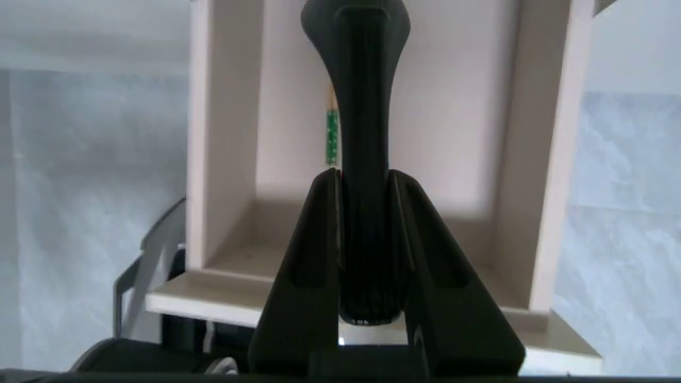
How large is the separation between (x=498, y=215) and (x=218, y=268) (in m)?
0.340

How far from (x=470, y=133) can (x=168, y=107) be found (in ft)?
2.719

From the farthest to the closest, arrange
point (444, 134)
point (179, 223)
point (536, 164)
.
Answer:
point (179, 223) > point (444, 134) > point (536, 164)

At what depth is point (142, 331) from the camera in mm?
646

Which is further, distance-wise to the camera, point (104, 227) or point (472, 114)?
point (104, 227)

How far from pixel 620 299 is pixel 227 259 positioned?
0.885 meters

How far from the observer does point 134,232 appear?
1005 mm

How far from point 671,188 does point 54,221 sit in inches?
62.30

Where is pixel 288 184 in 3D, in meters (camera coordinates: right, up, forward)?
(-0.068, 0.011, 0.488)

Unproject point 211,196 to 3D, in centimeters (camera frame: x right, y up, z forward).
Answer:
(-13.4, -0.4, 37.0)

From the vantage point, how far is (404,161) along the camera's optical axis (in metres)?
0.463

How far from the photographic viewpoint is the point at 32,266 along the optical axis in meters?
1.060

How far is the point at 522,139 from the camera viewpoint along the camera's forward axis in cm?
37.6

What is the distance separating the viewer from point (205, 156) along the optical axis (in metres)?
0.354

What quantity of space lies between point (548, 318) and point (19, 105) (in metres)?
1.336

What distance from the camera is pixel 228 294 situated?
0.341 meters

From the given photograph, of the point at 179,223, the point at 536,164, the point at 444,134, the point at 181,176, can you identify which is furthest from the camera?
the point at 181,176

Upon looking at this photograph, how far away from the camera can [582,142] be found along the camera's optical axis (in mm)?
751

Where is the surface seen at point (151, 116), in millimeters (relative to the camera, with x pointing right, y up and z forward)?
(-516, 211, 961)

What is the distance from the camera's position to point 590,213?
30.22 inches

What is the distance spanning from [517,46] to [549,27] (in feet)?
0.290

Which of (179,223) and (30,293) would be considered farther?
(30,293)

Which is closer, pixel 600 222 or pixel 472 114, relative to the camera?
pixel 472 114
